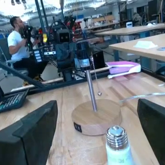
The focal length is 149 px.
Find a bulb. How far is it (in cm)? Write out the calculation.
Pixel: (118, 142)
Endpoints: (106, 146), (130, 144)
Span in pixels = √((130 - 106)² + (146 - 144)²) = 24 px
Real span ≈ 3.3 cm
Depth = focal length · real span / span in pixels = 149 · 3.3 / 24 = 20.5 cm
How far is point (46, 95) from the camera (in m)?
0.702
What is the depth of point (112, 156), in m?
0.193
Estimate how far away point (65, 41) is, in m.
0.581
